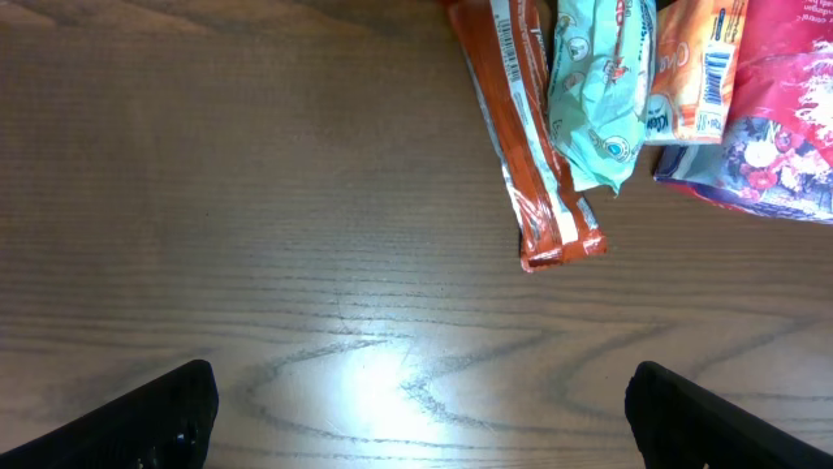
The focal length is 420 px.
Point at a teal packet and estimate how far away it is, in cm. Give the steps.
Location: (605, 28)
Endpoints: (548, 93), (647, 96)
Size in the image = √((647 − 548)² + (96 − 93)²) = 99 px
True size ≈ 4.8 cm
Depth = focal length × true size / size in the image = 420 × 4.8 / 99 = 20.4 cm
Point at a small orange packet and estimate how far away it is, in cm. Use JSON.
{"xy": [496, 25], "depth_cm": 21.6}
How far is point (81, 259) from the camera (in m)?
0.237
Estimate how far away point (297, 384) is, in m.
0.269
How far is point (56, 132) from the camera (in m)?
0.223
